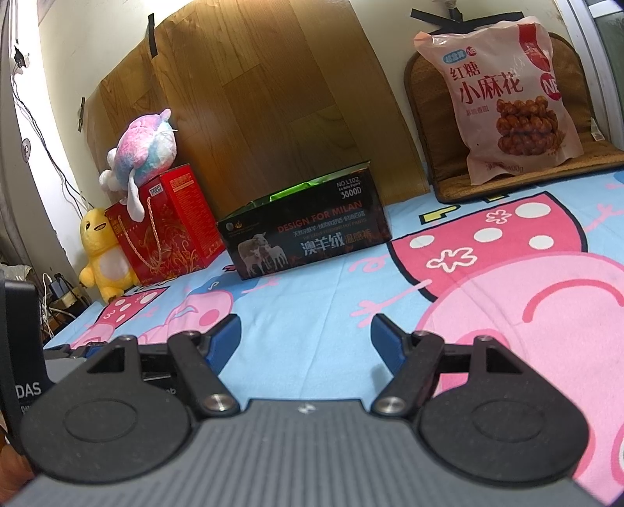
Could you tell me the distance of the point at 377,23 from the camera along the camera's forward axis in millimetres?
352

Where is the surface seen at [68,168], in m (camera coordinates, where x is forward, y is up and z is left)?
(0.655, 0.251, 0.736)

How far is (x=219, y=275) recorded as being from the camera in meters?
0.423

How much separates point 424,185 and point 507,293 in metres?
0.317

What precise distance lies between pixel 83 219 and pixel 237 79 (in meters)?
0.457

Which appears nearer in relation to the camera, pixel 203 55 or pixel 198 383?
pixel 198 383

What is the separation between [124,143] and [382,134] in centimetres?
44.8

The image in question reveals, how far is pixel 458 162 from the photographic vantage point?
40.2cm

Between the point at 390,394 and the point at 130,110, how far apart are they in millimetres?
709

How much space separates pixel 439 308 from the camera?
0.174 meters

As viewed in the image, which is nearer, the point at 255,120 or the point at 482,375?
the point at 482,375

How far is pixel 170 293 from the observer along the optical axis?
43.9cm

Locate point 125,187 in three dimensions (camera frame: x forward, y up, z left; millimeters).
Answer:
(460, 115, 334)

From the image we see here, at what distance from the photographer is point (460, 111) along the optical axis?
322 mm

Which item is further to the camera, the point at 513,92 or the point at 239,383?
the point at 513,92

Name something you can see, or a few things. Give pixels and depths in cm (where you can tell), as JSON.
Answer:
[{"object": "pink snack bag", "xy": [507, 101], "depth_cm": 26.9}, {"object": "woven cushion", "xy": [585, 160]}, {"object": "dark open-topped box", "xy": [308, 234], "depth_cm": 32.2}]

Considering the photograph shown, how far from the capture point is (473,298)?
16.6 cm

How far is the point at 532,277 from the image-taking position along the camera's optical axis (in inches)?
5.93
